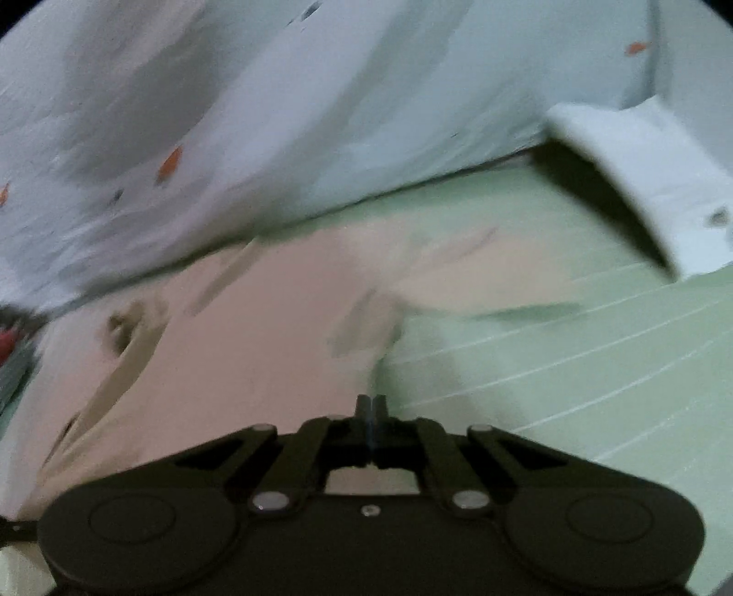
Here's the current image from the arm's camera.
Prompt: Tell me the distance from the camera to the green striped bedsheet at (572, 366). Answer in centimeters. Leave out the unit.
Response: 24.2

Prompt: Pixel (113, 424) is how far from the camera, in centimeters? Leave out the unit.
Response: 26.6

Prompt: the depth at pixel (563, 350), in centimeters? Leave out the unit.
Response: 25.6

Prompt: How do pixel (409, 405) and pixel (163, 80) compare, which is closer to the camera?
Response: pixel (409, 405)

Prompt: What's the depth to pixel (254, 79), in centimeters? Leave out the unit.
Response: 34.0

